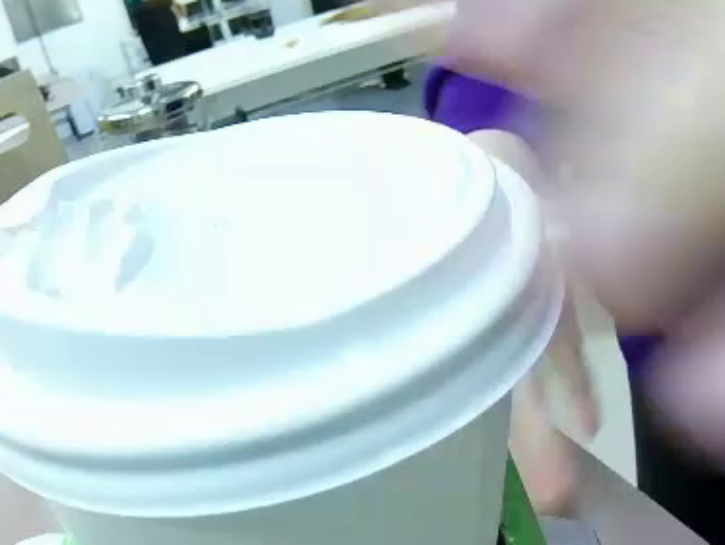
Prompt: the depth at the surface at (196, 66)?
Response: 1.77 m

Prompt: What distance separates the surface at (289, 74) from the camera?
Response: 1.51 m

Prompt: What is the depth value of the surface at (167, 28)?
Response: 4.34 m

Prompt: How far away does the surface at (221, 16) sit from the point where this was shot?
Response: 4.64 m

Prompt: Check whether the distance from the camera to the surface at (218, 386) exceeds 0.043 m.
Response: yes

